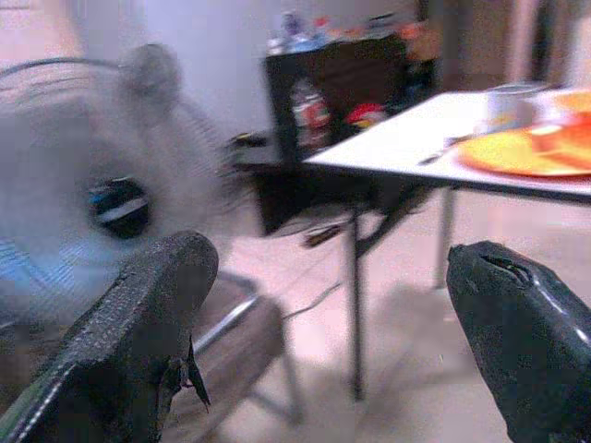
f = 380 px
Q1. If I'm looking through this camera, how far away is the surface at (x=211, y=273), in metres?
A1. approx. 0.100 m

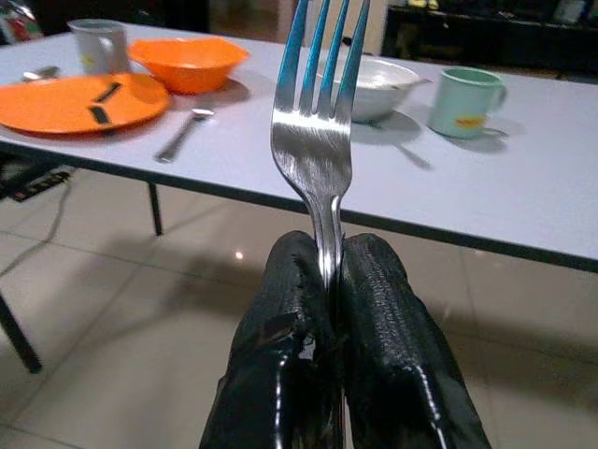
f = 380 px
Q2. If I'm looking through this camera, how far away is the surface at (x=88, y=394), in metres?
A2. approx. 0.873 m

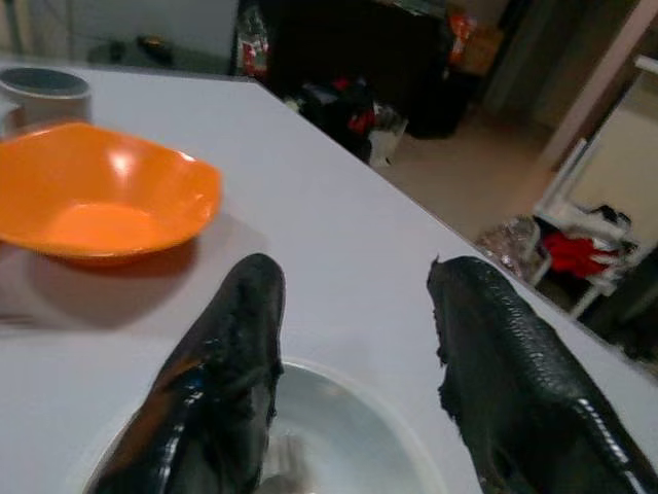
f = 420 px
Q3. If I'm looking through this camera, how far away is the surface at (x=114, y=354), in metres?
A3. approx. 0.276 m

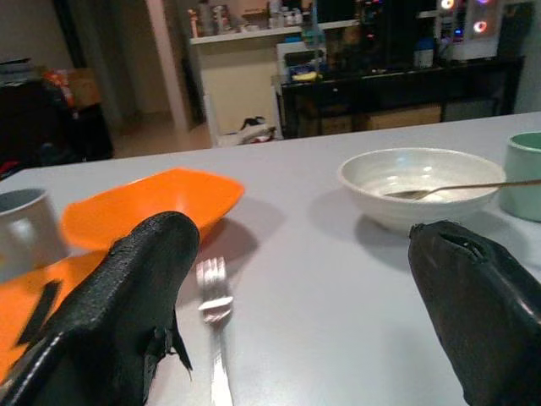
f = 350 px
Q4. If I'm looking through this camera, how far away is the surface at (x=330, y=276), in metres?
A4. approx. 0.316 m

